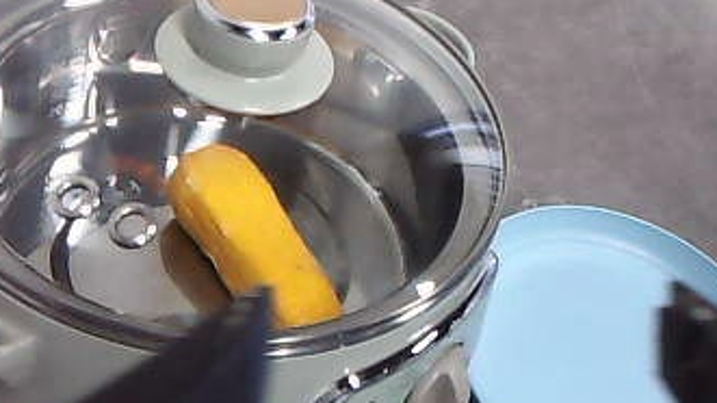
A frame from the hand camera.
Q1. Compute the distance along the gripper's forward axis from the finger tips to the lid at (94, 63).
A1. 318 millimetres

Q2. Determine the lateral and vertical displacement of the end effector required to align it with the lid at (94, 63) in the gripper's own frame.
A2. left: 172 millimetres, down: 63 millimetres

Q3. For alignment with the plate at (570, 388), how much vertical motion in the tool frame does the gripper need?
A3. down: 237 millimetres

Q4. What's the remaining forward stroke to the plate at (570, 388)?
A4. 312 millimetres

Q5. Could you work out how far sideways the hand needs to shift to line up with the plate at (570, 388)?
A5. right: 52 millimetres

